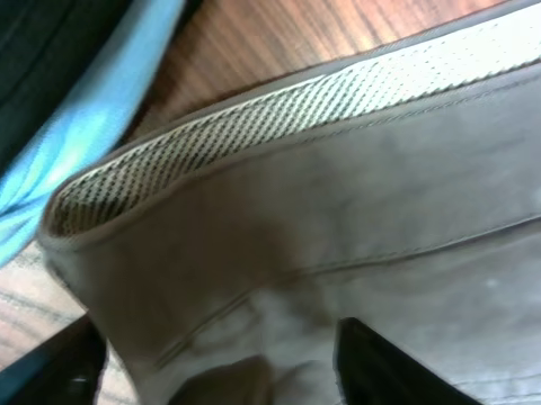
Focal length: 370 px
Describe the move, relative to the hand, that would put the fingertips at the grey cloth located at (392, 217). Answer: Roughly 5.0 centimeters right, 2.1 centimeters up and 2.4 centimeters forward.
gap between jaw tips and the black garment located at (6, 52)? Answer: Estimated at 8.1 centimeters.
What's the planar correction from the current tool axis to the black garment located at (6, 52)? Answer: In the tool frame, pointing the fingers straight at the black garment located at (6, 52) calls for a shift of 4.3 centimeters left and 6.7 centimeters up.
